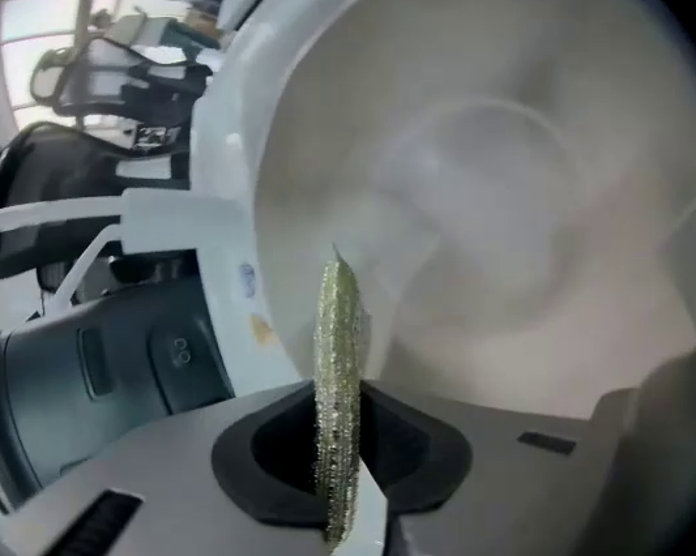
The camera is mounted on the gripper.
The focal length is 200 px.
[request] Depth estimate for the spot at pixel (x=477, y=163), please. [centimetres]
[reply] It's 11.9 centimetres away.
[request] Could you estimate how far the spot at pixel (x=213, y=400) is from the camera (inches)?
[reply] The depth is 10.9 inches.
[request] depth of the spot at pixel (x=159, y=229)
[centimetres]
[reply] It's 12.0 centimetres away.
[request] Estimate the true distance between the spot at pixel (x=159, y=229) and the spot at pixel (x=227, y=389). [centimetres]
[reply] roughly 32.4 centimetres
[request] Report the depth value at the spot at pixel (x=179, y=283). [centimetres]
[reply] Depth: 35.9 centimetres.
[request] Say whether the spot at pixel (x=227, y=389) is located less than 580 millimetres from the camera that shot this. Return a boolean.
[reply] true
